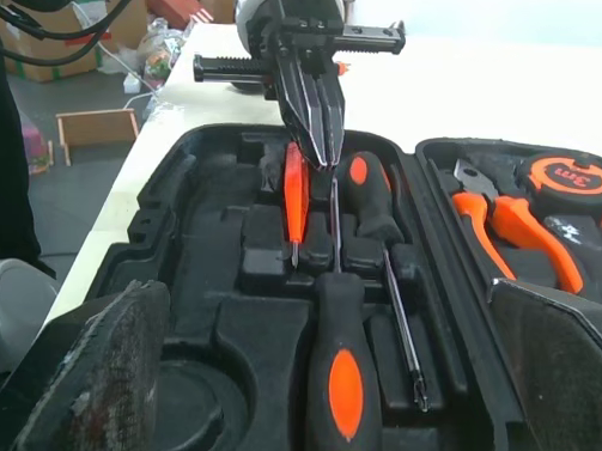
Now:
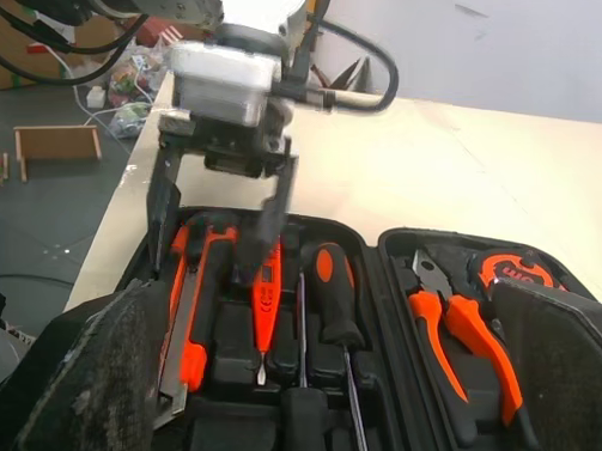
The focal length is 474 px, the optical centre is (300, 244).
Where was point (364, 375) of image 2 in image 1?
[404, 264]
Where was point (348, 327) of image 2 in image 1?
[385, 220]
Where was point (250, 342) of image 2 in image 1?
[281, 236]
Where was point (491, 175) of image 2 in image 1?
[538, 102]
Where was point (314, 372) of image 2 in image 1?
[349, 262]
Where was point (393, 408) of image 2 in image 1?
[436, 292]
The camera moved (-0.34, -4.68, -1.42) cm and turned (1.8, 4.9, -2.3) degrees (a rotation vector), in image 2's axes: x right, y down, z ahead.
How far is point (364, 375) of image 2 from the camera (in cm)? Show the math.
In image 1: (404, 264)
Lens distortion: small
Without the rotation = (404, 264) rotated by (-1.8, -4.9, 2.3) degrees = (361, 282)
Disparity in y = 282 - 375 = -93 px
Pixels from centre = 282 - 244 = 38 px
Depth = (focal length * move down - pixels from centre * move ahead) / disparity = (474 * (-4.68) - 38 * (-1.42)) / (-93) = (-2218.32 - (-53.96)) / (-93) = -2164.36 / (-93) = 23.3 cm
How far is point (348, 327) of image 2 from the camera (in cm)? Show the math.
In image 1: (385, 220)
Lens distortion: small
Without the rotation = (385, 220) rotated by (-1.8, -4.9, 2.3) degrees = (344, 238)
Disparity in y = 238 - 327 = -89 px
Pixels from centre = 238 - 244 = -6 px
Depth = (focal length * move down - pixels from centre * move ahead) / disparity = (474 * (-4.68) - (-6) * (-1.42)) / (-89) = (-2218.32 - 8.52) / (-89) = -2226.84 / (-89) = 25.0 cm
